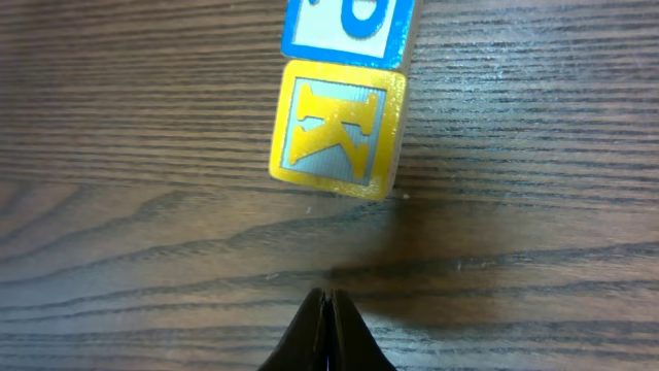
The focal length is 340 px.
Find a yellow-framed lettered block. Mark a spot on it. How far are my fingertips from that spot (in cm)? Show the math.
Where the fingertips would meet: at (325, 306), depth ≈ 9.5 cm
Yellow-framed lettered block: at (342, 108), depth ≈ 7.9 cm
Forward = object depth − fingertip depth = 7.9 − 9.5 = -1.6 cm
Right of the fingertips ≈ 0.4 cm
Down from the fingertips ≈ -5.3 cm
Distance = √(forward² + right² + down²) = √((-1.6)² + 0.4² + (-5.3)²) = 5.6 cm
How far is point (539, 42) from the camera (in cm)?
9.4
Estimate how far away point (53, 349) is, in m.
0.150
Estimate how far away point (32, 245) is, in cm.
14.9
